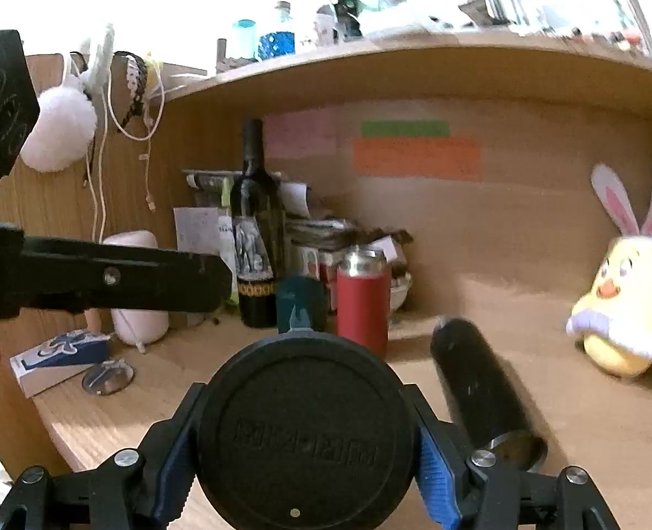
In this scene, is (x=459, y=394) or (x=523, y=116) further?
(x=523, y=116)

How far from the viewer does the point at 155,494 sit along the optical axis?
0.06m

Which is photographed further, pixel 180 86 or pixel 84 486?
pixel 180 86

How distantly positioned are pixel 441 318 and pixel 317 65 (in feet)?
1.32

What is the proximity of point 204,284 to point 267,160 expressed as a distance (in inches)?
23.14

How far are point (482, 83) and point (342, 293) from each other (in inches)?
12.85

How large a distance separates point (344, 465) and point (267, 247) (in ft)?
1.29

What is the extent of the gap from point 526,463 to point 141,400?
14.47 inches

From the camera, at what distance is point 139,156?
46.6 cm

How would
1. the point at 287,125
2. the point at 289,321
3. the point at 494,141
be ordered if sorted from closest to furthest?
the point at 289,321 < the point at 494,141 < the point at 287,125

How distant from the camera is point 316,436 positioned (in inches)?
3.36

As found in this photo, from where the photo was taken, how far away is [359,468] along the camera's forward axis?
82 mm

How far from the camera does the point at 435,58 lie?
298mm

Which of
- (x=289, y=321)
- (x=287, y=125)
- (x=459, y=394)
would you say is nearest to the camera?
(x=459, y=394)

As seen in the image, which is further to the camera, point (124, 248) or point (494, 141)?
point (494, 141)

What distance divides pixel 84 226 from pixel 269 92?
332 millimetres

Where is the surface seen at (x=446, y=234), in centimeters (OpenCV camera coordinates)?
(19.0, -5.2, 51.9)

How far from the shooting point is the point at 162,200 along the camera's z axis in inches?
20.35

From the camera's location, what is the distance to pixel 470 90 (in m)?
0.40

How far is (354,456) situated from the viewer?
3.29 inches

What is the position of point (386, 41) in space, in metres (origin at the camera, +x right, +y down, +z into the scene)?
(0.063, -0.223, 0.282)

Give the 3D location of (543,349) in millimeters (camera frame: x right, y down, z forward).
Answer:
(309, 107, 398)

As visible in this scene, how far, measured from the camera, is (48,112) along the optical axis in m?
0.28
